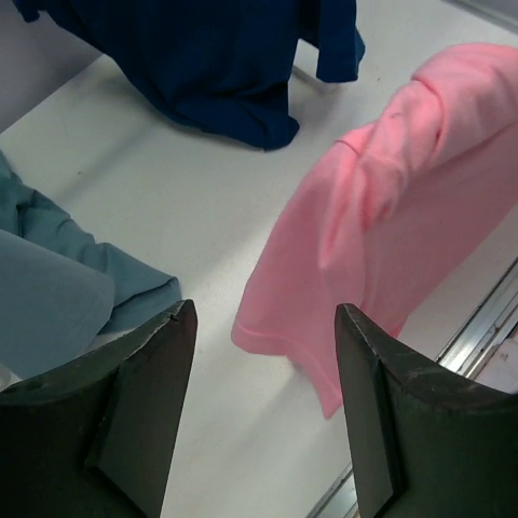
### Need the left-right offset of the pink cloth near column 485, row 96 wrt the fingertips. [centimetres] Round it. Use signs: + is right.
11

### Ignoring left-right and up-down, how far ahead of the fingers along the tool axis is the pink cloth near column 485, row 96? [centimetres] Round it.
13

